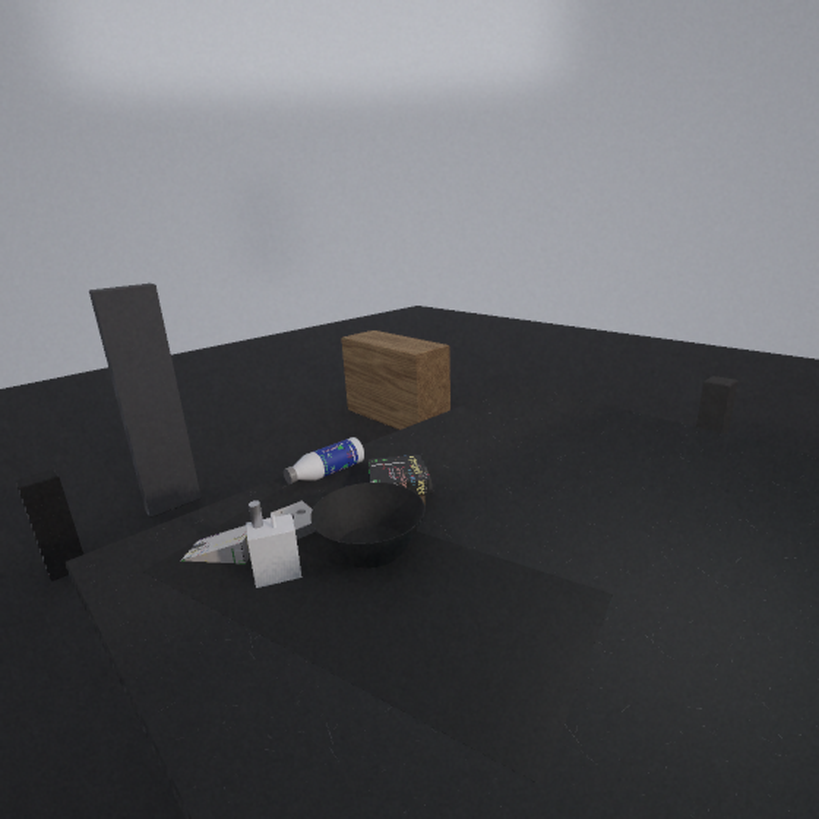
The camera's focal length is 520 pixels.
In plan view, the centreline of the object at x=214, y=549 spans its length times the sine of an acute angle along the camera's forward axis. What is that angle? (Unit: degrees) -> 8
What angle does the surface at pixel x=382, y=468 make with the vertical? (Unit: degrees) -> 80
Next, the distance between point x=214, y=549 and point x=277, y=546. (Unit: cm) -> 13.1
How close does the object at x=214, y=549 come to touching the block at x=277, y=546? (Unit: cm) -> 2.0
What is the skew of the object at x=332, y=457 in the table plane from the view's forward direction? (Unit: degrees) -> 49
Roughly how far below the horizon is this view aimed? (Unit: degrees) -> 21
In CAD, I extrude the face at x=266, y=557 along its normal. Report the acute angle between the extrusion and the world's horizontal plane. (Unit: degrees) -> 0
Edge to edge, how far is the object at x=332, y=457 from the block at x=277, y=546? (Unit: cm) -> 20.8
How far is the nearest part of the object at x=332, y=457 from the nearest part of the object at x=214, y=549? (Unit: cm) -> 15.8
